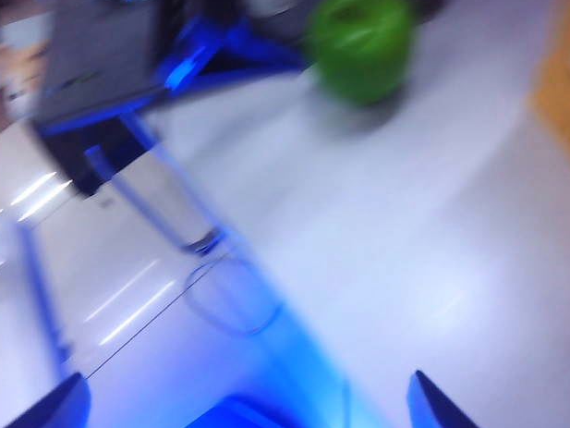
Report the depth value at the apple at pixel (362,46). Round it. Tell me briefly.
The apple at pixel (362,46) sits about 0.29 meters away.
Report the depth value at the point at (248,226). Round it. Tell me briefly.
The point at (248,226) sits about 0.32 meters away.
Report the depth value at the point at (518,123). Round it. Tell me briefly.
The point at (518,123) sits about 0.30 meters away.
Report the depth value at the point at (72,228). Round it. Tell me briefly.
The point at (72,228) sits about 1.40 meters away.
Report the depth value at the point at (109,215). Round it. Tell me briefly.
The point at (109,215) sits about 1.38 meters away.
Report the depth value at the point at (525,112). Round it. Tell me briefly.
The point at (525,112) sits about 0.30 meters away.
